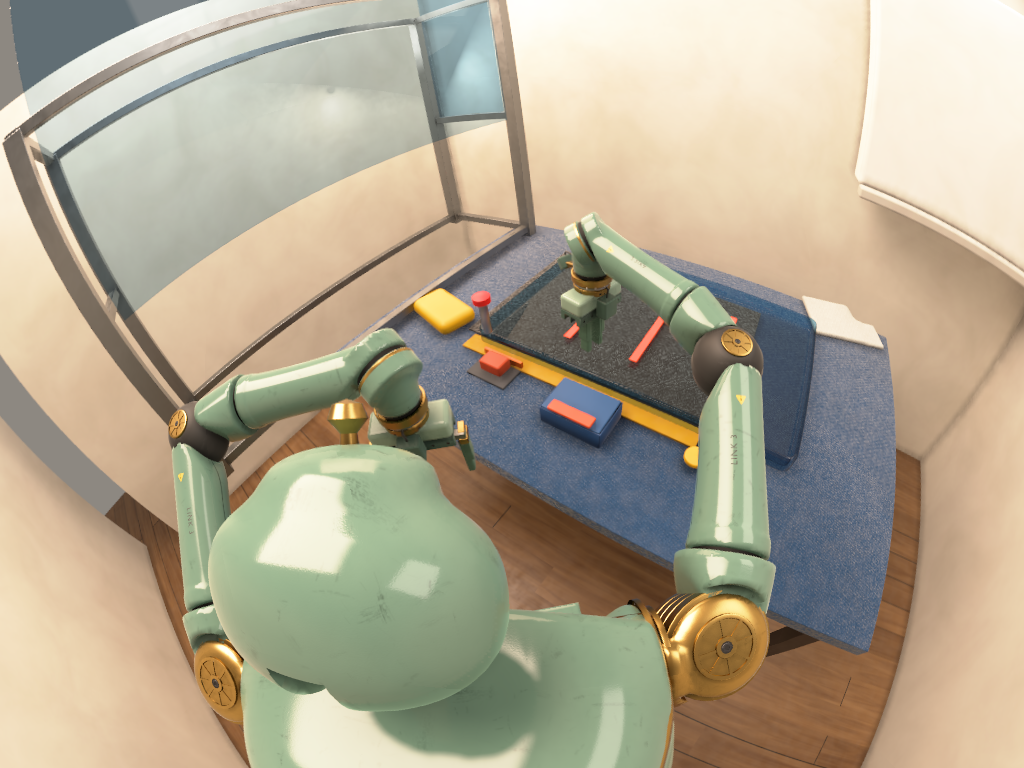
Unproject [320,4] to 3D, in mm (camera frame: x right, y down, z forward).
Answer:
(-478, -946, 557)

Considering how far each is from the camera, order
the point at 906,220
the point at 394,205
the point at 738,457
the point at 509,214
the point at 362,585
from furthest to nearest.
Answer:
1. the point at 509,214
2. the point at 394,205
3. the point at 906,220
4. the point at 738,457
5. the point at 362,585

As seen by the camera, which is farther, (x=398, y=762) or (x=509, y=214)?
(x=509, y=214)

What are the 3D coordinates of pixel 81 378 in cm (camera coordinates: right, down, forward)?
(-176.9, -2.3, 89.7)

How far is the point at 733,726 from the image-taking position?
78.9 centimetres

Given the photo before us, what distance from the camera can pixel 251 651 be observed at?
11.5 centimetres

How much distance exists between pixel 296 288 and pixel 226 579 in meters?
1.90

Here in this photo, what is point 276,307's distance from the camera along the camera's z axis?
1.63m

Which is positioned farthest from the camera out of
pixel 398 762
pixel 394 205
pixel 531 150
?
pixel 394 205

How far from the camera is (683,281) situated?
46.2 centimetres

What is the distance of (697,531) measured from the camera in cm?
32.1

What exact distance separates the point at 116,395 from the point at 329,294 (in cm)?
110.9

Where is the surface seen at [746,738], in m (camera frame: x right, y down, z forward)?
(0.779, 1.177, 0.741)

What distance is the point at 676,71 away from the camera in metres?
1.09

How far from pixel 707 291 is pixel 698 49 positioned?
1337 mm

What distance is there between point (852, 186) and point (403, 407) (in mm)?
1666

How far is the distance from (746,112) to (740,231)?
0.52 metres

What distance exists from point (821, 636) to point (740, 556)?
0.55 m

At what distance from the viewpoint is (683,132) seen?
126.1 cm

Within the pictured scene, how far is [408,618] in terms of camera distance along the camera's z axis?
122 millimetres

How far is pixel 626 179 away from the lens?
157.9cm

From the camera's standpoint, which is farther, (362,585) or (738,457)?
(738,457)

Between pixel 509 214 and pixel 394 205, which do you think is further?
pixel 509 214
